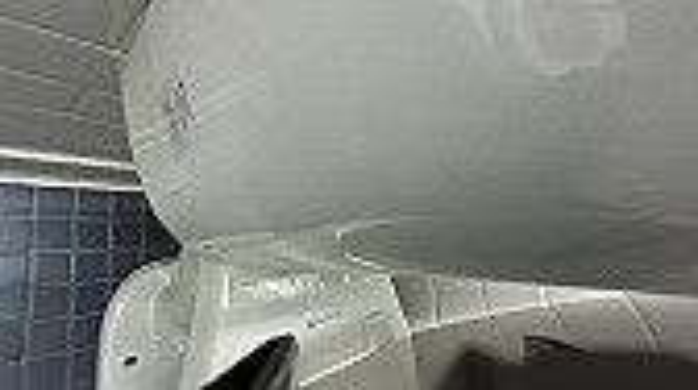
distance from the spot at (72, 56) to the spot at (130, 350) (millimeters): 464
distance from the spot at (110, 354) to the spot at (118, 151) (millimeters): 317
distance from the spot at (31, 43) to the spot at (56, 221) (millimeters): 374
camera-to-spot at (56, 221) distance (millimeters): 583
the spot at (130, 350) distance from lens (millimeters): 593
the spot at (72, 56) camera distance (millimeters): 331
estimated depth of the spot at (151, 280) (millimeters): 637
